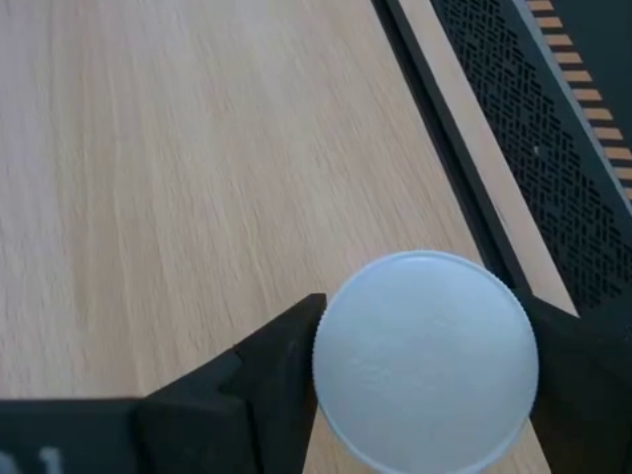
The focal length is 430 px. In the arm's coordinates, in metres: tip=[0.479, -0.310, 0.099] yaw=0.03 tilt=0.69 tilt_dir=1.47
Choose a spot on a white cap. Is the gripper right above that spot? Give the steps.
White cap: pixel (425, 355)
Spot straight below the gripper: (416, 309)
Offset right in the picture ~ -0.004 m
Offset up in the picture ~ -0.014 m
Picture right, in the arm's axes = (cos(yaw), sin(yaw)) = (cos(0.03), sin(0.03)) = (1.000, 0.030)
Picture up, in the arm's axes = (-sin(yaw), cos(yaw)) = (-0.030, 1.000)
Move = offset right * picture right + offset up * picture up = -0.004 * (1.000, 0.030) + (-0.014) * (-0.030, 1.000) = (-0.004, -0.014) m
Goal = tip + move = (0.479, -0.310) + (-0.004, -0.014) = (0.475, -0.324) m
Distance to move = sqrt((-0.004)**2 + (-0.014)**2) = 0.015 m
Lined up (within 0.02 m)? 0.015 < 0.02, so yes
